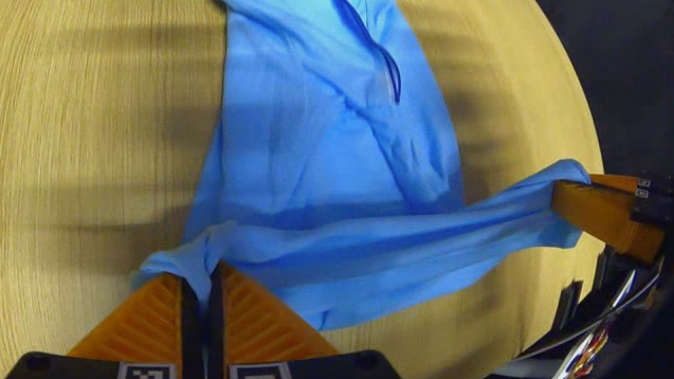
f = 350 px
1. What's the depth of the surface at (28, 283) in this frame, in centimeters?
15.3 cm.
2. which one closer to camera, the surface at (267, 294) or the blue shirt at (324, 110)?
The surface at (267, 294).
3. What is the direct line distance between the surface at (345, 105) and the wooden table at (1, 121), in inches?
10.8 in.
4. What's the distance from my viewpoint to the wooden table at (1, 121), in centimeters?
15.2 cm.
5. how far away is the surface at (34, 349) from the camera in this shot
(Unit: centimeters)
14.5 cm.
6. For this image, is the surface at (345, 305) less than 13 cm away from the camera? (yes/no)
No.
